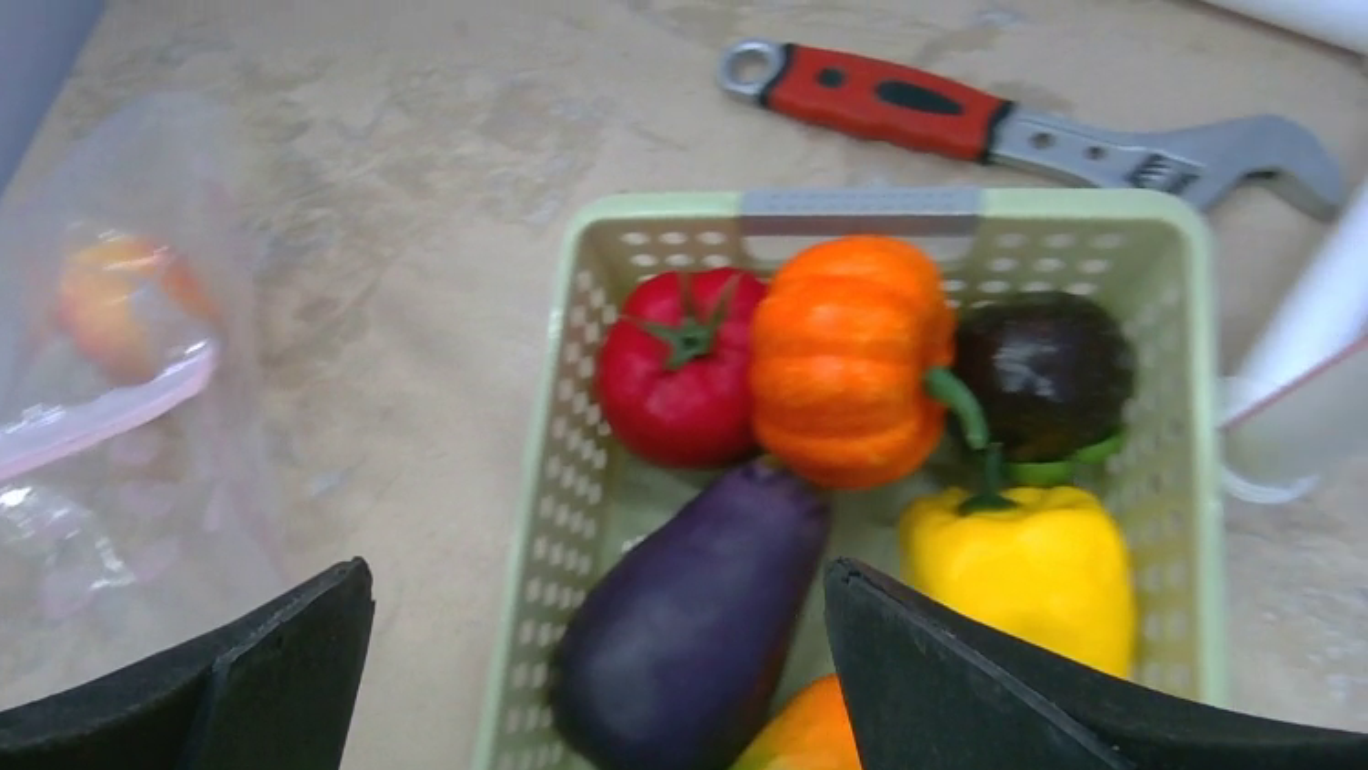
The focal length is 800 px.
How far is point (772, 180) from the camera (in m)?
0.371
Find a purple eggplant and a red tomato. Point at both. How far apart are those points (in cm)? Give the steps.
Purple eggplant: pixel (670, 653), depth ≈ 26.1 cm
Red tomato: pixel (675, 401), depth ≈ 28.5 cm
Gap in the image plane ≈ 8.4 cm
Depth gap = 28.5 − 26.1 = 2.4 cm
Total distance = √(gap in the image plane² + depth gap²) = √(8.4² + 2.4²) = 8.7 cm
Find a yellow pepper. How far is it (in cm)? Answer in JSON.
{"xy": [1015, 553], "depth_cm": 24.1}
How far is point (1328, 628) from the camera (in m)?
0.272
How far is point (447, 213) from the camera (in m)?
0.417
